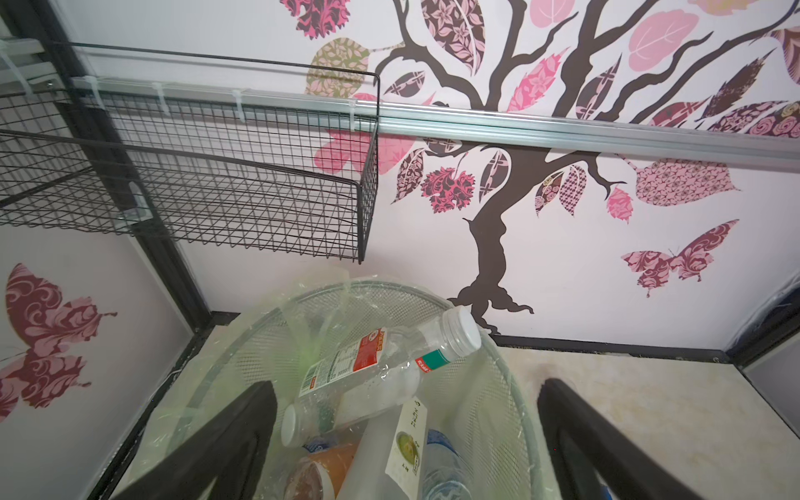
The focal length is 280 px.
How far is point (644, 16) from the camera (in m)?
0.307
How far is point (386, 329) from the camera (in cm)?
30.6
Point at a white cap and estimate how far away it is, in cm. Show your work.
Position in the image: (459, 328)
Edge pixels: (445, 339), (475, 323)
Apparent size = √((475 − 445)² + (339 − 323)²) = 34 px
Actual size ≈ 3.0 cm
Distance = focal length × actual size / apparent size = 280 × 3.0 / 34 = 24.7 cm
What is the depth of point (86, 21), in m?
0.310
